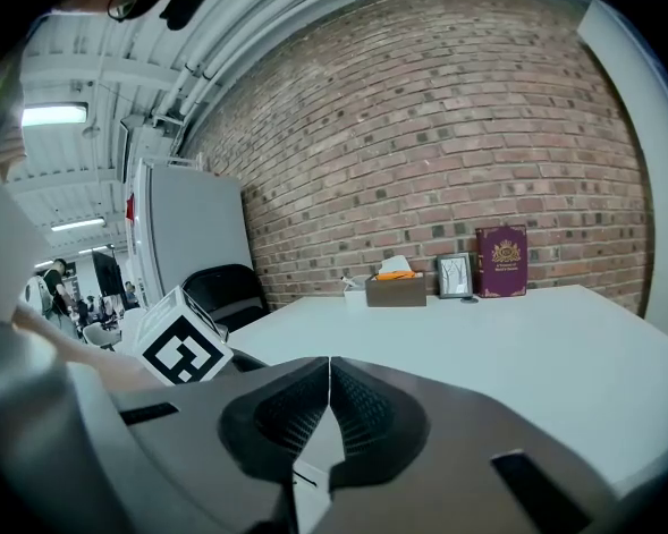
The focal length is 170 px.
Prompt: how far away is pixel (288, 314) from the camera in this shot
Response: 67.4cm

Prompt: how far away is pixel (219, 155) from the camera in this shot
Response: 110.9cm

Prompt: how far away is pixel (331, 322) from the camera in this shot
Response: 53.5cm

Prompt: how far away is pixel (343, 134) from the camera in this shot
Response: 65.2cm

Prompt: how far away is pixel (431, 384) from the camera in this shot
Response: 6.4cm

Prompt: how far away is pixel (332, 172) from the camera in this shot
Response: 71.0cm

